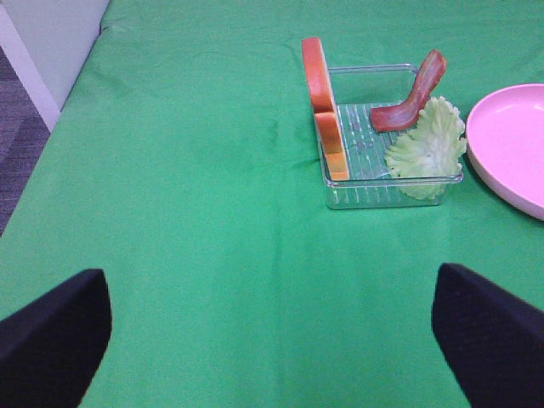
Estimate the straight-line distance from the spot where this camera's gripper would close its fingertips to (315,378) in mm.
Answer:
248

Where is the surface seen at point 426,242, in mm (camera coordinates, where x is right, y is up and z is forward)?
(153, -56, 413)

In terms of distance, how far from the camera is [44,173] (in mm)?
485

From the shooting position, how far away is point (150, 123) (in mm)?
537

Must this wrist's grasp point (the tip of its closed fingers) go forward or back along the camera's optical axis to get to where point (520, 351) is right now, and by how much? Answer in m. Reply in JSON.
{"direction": "back", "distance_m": 0.037}

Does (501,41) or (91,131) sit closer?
(91,131)

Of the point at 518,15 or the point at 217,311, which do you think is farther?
the point at 518,15

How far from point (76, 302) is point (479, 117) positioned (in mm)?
506

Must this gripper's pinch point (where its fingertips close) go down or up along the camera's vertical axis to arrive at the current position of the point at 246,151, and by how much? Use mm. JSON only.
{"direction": "up", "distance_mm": 72}

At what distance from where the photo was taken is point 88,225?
0.44 metres

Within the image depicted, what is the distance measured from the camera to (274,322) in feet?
1.19

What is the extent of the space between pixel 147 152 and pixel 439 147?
0.33 metres

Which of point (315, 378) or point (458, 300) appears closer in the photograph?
point (458, 300)

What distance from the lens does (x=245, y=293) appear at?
1.254 ft

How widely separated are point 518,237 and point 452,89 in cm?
23.5

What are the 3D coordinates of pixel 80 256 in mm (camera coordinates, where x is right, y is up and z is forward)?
(-185, -69, 413)

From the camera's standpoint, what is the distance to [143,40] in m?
0.67

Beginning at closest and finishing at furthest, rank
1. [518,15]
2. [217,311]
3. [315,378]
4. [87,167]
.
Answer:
1. [315,378]
2. [217,311]
3. [87,167]
4. [518,15]

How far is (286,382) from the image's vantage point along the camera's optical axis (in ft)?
1.09

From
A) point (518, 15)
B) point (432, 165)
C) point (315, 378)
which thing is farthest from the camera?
point (518, 15)

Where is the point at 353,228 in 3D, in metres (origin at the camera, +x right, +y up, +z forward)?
(0.084, -0.043, 0.425)

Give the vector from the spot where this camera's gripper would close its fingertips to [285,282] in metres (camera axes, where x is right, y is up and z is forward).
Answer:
(0.014, -0.058, 0.267)

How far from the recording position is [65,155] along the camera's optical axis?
1.656 feet

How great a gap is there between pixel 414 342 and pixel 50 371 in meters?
0.32

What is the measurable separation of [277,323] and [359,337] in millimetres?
69

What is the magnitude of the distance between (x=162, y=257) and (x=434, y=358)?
0.26 metres

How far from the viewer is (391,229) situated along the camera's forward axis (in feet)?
1.39
